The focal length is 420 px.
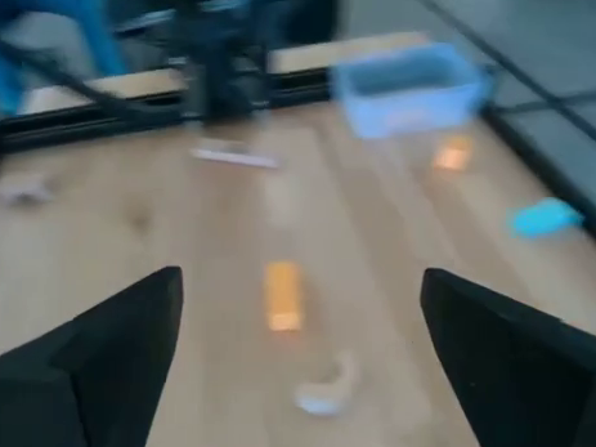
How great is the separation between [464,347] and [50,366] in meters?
0.080

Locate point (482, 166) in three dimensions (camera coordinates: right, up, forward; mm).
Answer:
(240, 74, 565)

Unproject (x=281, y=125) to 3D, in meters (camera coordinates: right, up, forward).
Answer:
(-0.027, 0.150, 0.641)

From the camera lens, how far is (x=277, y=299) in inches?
15.94

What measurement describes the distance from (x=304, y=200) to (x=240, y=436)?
284 millimetres

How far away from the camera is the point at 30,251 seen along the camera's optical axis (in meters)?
0.484

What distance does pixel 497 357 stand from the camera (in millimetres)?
82

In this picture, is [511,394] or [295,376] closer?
[511,394]

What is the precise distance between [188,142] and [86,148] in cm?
15.9

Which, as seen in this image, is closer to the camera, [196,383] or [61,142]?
[196,383]

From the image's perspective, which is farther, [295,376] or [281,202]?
[281,202]

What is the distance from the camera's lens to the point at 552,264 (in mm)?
459

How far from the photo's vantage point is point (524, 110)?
2091mm

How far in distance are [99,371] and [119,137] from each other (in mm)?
644

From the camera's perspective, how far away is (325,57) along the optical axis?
76.7 centimetres

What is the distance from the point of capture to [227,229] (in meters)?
0.502

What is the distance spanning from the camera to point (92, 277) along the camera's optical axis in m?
0.457

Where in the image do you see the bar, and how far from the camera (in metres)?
(282, 296), 0.407 metres
